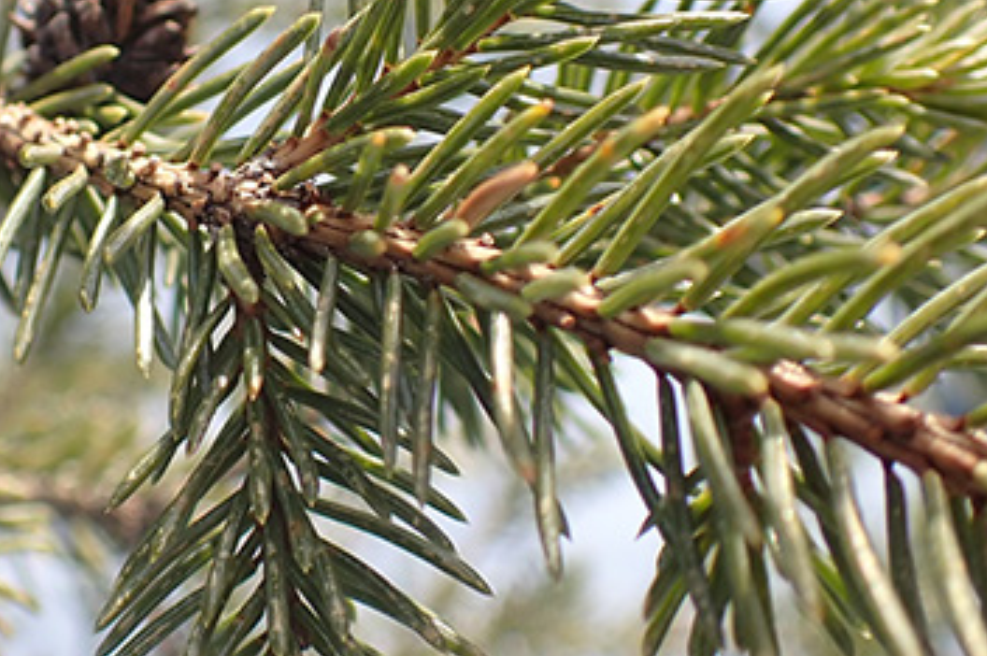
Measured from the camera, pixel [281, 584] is 18 cm away.
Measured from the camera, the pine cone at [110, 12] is 20 cm away.
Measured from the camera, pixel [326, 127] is 18 cm away.
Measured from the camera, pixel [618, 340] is 17 cm away.
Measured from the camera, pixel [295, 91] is 19 cm away.
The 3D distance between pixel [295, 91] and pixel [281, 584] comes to 4 cm.
